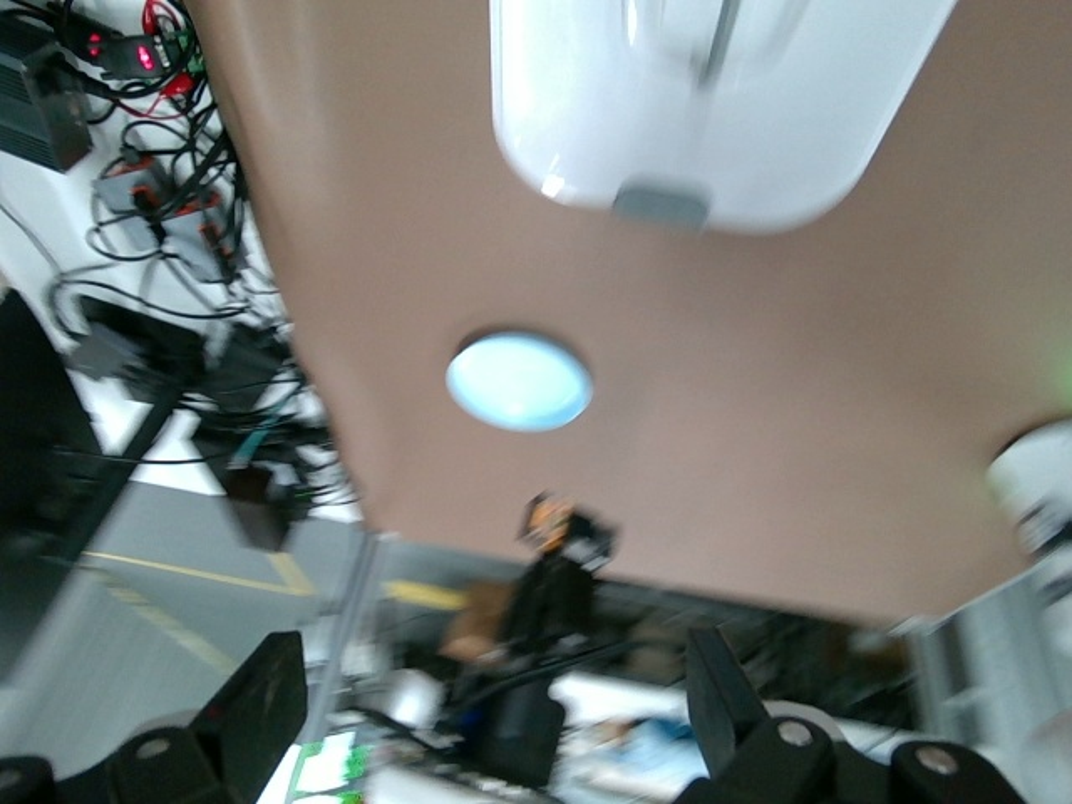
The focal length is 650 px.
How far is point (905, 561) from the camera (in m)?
1.091
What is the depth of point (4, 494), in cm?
78.3
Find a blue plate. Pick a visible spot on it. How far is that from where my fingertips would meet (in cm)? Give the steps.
Where the fingertips would meet: pixel (496, 640), depth ≈ 16.4 cm
Blue plate: pixel (520, 382), depth ≈ 88.1 cm
Forward = object depth - fingertip depth = 88.1 - 16.4 = 71.7 cm
Right of the fingertips ≈ -1.6 cm
Down from the fingertips ≈ -8.9 cm
Total distance = √(forward² + right² + down²) = √(71.7² + (-1.6)² + (-8.9)²) = 72.3 cm
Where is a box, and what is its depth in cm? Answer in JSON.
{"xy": [719, 101], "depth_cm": 37.8}
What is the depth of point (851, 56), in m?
0.346
